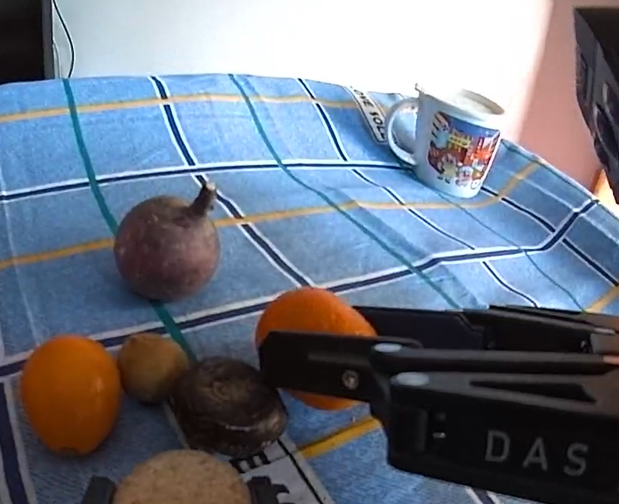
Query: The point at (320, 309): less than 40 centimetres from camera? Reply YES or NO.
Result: YES
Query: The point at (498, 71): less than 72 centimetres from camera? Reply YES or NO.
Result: NO
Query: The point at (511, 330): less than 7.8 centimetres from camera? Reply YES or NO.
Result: NO
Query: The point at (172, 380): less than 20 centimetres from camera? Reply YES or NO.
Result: YES
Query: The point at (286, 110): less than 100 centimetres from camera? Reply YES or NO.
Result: YES
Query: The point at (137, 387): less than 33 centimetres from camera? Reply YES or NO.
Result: YES
